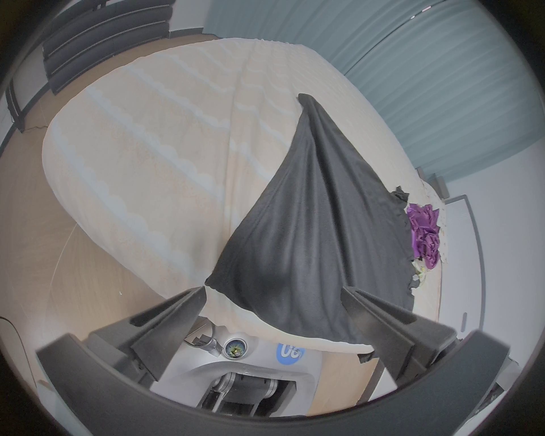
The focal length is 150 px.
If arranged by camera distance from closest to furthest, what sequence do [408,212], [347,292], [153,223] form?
1. [347,292]
2. [153,223]
3. [408,212]

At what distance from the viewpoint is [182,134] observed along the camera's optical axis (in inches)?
5.74

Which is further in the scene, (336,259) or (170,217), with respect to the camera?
(336,259)

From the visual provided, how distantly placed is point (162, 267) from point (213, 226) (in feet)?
0.21

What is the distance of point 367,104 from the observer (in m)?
0.72

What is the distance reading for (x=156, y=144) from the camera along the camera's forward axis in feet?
0.42

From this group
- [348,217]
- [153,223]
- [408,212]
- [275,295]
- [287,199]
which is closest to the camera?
[153,223]

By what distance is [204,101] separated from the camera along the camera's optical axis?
171 millimetres

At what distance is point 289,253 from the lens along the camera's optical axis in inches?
6.37

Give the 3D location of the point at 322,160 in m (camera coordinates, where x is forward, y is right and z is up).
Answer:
(0.240, 0.088, 0.101)

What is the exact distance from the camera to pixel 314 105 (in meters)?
0.27

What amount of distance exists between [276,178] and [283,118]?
5.53 inches

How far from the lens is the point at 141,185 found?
0.11 metres

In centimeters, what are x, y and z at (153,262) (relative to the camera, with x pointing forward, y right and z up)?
(11.2, -11.0, -4.2)

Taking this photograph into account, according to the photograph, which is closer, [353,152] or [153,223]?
[153,223]

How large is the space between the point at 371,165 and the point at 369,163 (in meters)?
0.01

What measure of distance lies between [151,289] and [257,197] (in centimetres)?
15.9

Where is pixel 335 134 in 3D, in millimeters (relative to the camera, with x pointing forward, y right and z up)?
(286, 140, 187)

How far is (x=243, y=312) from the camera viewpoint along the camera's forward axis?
5.32 inches

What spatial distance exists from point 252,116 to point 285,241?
19.3cm

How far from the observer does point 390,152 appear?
59.3cm

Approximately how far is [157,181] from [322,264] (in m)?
0.21

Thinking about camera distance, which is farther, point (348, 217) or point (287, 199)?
point (348, 217)
